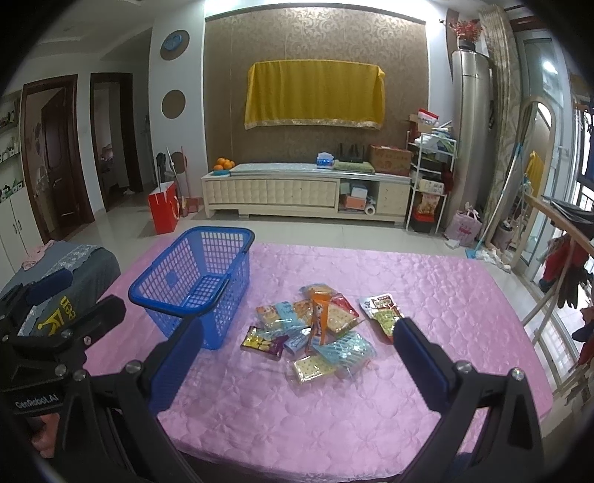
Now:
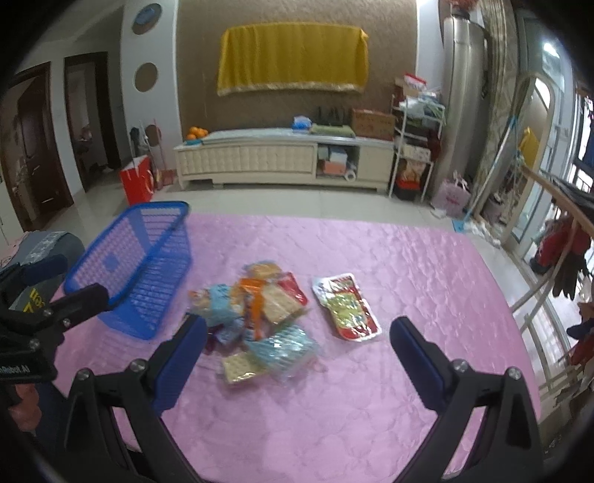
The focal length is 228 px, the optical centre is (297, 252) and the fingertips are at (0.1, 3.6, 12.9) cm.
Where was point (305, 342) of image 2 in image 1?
[363, 346]
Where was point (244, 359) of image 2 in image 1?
[312, 362]
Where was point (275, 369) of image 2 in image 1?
[340, 368]
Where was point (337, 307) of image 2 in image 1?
[382, 320]
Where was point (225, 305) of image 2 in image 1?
[293, 318]
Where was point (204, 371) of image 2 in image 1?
[274, 375]
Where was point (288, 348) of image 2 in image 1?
[350, 351]
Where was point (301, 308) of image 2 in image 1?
[355, 320]
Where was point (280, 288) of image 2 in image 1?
[335, 305]
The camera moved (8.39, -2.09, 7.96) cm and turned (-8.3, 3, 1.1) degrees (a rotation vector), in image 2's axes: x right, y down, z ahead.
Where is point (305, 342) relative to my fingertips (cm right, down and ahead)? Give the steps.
In image 1: (363, 346)
Lens distortion: too large to triangulate
Depth by eye ~ 28.9 cm
Right of the camera ~ 1.1 cm
Down from the camera ~ 12.0 cm
From the fingertips = (right, down, depth) - fingertips = (1.1, 12.0, 28.9) - (0.1, 3.6, 12.9) = (1.0, 8.4, 16.0) cm
If I closed now, would that point be between the fingertips? no
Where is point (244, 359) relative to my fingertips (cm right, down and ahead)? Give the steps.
In image 1: (312, 362)
Lens distortion: too large to triangulate
Depth by eye ~ 28.8 cm
Right of the camera ~ -7.5 cm
Down from the camera ~ 15.0 cm
From the fingertips = (right, down, depth) - fingertips = (-7.5, 15.0, 28.8) - (0.1, 3.6, 12.9) = (-7.6, 11.4, 15.9) cm
If I closed now, would that point be between the fingertips? no
